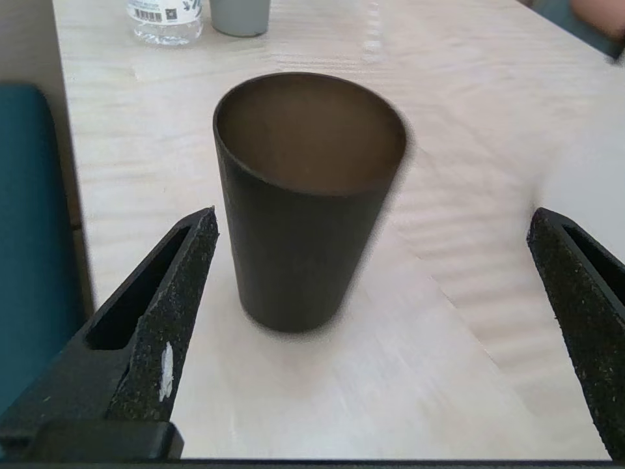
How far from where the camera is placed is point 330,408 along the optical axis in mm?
199

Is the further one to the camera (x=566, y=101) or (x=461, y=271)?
(x=566, y=101)

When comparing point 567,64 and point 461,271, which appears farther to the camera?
point 567,64

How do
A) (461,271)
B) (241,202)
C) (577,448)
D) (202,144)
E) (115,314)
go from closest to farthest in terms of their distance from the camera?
1. (115,314)
2. (241,202)
3. (577,448)
4. (461,271)
5. (202,144)

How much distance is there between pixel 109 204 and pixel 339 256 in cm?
17.4

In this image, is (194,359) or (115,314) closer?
(115,314)

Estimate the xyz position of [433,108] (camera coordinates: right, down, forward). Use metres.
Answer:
(0.119, -0.123, 0.410)

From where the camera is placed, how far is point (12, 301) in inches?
21.38

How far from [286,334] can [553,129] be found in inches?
13.83

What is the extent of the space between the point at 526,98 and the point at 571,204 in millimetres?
224

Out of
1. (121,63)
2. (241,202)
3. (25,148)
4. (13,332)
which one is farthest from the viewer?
(25,148)

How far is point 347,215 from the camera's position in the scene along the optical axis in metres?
0.158

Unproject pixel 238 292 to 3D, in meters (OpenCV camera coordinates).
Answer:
(-0.040, 0.032, 0.232)

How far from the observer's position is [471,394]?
0.691 ft

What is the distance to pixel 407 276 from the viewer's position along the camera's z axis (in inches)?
10.27

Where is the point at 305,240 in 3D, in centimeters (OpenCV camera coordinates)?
(-0.3, 0.2, 16.6)

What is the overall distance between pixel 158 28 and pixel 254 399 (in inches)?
15.05

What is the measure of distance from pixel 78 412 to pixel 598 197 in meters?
0.283

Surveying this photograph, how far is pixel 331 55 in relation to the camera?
18.23 inches

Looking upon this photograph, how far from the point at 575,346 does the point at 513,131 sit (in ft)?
1.157

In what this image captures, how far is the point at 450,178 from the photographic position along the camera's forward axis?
1.104ft

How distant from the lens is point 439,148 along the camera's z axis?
364mm

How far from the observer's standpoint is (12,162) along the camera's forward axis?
0.714m
